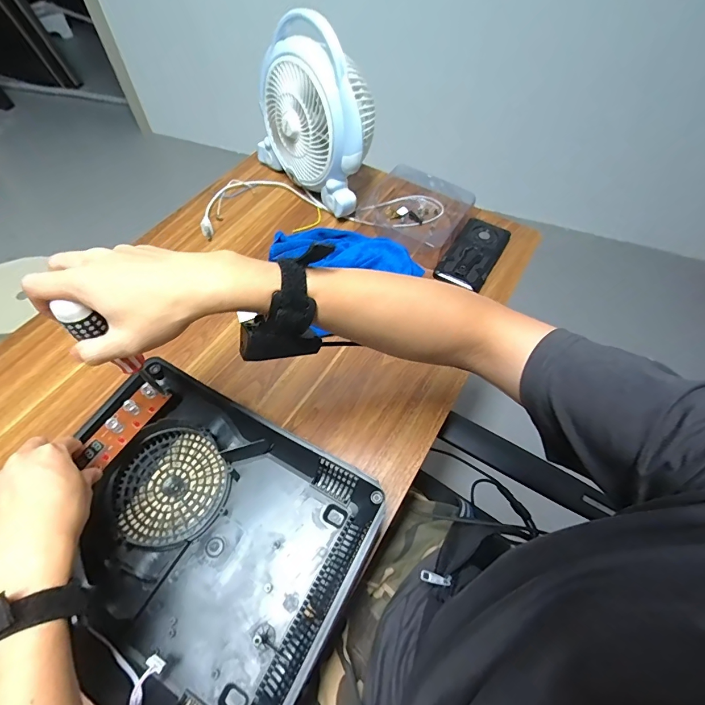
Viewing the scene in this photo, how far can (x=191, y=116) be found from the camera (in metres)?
2.105

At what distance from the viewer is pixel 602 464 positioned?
296 mm

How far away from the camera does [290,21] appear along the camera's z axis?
1.985 feet

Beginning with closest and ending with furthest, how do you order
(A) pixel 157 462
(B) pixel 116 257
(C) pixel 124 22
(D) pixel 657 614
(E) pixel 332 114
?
(D) pixel 657 614 < (B) pixel 116 257 < (A) pixel 157 462 < (E) pixel 332 114 < (C) pixel 124 22

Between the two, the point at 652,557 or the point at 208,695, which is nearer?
the point at 652,557

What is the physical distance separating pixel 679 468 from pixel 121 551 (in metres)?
0.488

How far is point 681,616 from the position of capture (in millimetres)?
210

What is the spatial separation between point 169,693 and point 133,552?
0.129m

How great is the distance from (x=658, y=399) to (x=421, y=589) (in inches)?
15.44

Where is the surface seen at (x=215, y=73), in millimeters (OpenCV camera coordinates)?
(-647, -1319, 1857)

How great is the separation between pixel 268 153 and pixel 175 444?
1.973 feet

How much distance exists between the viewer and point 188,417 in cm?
48.7

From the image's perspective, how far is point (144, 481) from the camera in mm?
456

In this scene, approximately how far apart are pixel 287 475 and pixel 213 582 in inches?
4.96

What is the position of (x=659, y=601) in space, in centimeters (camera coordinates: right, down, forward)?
(17.3, 14.1, 22.2)

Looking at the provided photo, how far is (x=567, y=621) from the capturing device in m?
0.266

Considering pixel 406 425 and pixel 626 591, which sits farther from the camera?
pixel 406 425

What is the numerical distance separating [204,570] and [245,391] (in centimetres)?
21.5

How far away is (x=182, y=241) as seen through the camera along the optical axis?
2.317 ft

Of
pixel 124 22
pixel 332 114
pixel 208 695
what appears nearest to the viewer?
pixel 208 695

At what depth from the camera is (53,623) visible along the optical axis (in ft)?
0.871

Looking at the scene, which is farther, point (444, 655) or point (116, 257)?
point (444, 655)

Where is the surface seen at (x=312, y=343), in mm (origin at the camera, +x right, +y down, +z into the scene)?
(-37, -9, 369)
